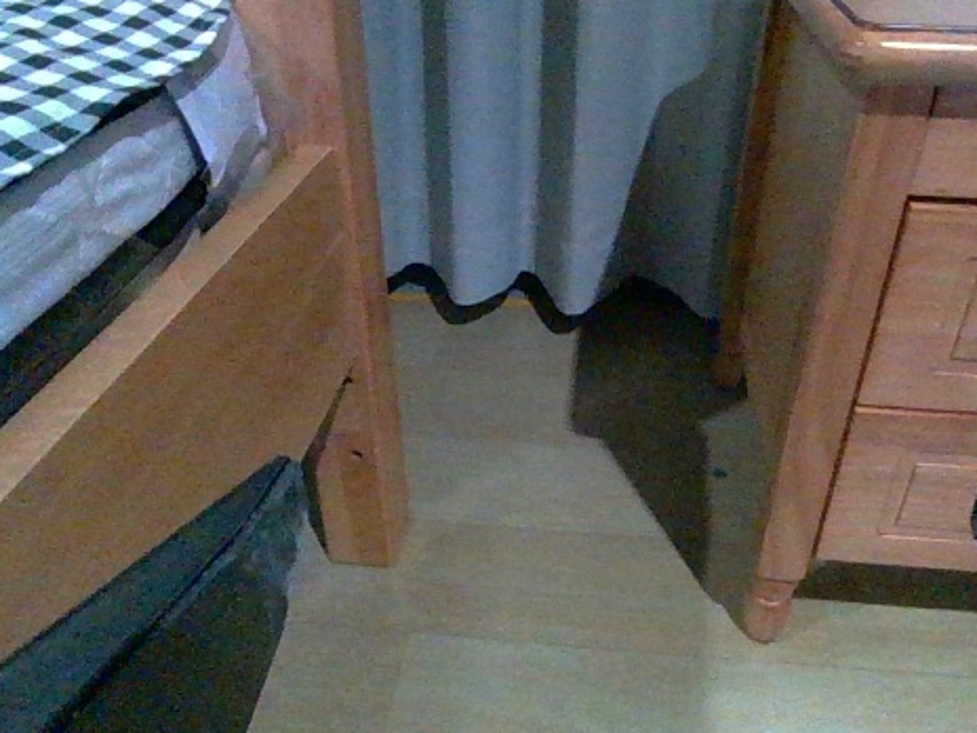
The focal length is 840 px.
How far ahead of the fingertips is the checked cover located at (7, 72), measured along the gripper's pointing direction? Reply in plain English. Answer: 24.8 cm more.
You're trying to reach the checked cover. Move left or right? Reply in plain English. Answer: Left, no doubt.
